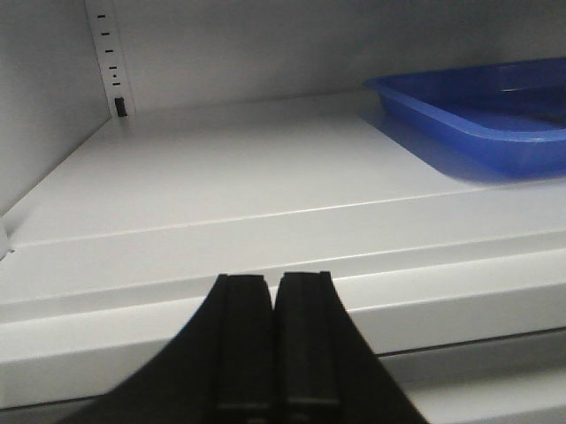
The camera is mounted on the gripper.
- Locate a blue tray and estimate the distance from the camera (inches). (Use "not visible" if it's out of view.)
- <482, 109>, 16.8 in
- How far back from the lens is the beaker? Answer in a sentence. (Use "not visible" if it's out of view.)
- not visible
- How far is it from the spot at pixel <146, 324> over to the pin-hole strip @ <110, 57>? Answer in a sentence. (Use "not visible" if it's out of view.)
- I get 17.6 in.
